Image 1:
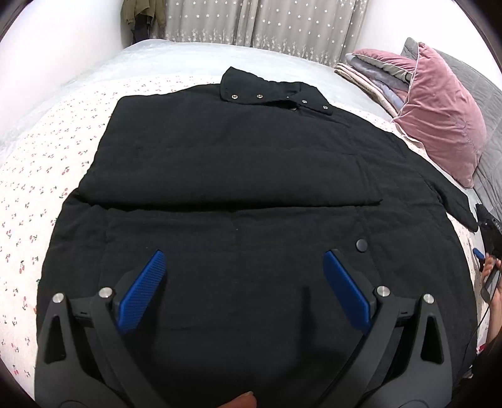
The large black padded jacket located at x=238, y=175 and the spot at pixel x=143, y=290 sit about 133 millimetres from each other.
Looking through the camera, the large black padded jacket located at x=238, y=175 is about 183 millimetres away.
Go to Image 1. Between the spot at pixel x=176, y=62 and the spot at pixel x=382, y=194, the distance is 735 millimetres.
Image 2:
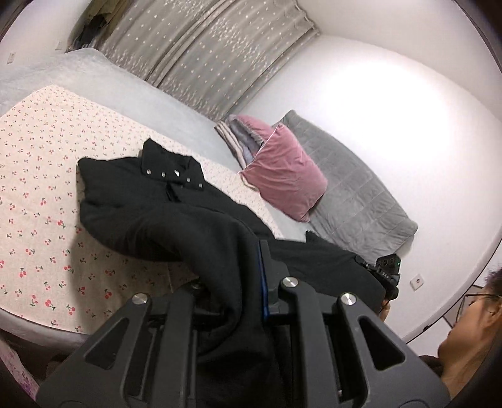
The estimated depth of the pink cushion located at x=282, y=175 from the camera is 1100 millimetres.
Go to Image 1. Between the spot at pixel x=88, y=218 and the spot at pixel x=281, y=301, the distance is 180 millimetres.
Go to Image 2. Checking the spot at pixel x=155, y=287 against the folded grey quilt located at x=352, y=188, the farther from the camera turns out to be the folded grey quilt located at x=352, y=188.
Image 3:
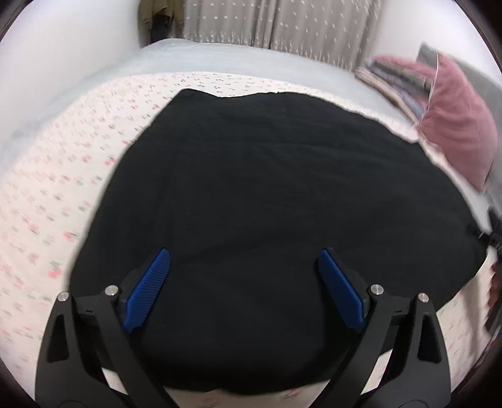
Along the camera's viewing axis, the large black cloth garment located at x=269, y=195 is 149 millimetres out.
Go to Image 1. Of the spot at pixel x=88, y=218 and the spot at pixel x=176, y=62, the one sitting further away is the spot at pixel x=176, y=62.
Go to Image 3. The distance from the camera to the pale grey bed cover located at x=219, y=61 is 622 millimetres.
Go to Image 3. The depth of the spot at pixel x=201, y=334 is 84 millimetres.
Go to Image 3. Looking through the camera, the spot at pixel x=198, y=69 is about 524 millimetres away.
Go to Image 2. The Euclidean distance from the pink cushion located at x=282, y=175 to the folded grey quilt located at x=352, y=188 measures 605 millimetres.
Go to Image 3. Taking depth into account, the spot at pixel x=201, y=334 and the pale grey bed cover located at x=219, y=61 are 839 millimetres apart.
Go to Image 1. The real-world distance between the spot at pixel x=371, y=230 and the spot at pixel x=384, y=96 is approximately 892 millimetres.
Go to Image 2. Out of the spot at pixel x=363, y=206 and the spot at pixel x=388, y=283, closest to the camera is the spot at pixel x=388, y=283.
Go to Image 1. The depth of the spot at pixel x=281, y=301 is 126 millimetres.
